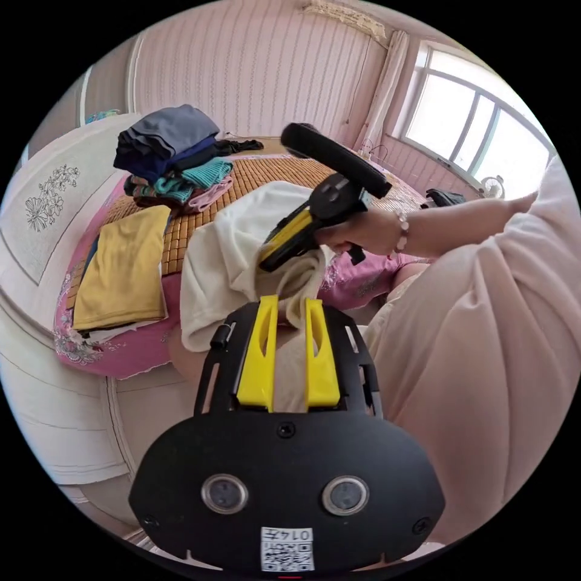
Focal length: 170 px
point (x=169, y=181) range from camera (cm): 29.7
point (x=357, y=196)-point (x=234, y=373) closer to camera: point (x=234, y=373)
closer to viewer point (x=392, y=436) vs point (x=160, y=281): point (x=392, y=436)
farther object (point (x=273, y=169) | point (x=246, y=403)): point (x=273, y=169)
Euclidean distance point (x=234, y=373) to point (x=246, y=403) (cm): 1.4
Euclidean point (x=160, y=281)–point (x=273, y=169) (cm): 71.5
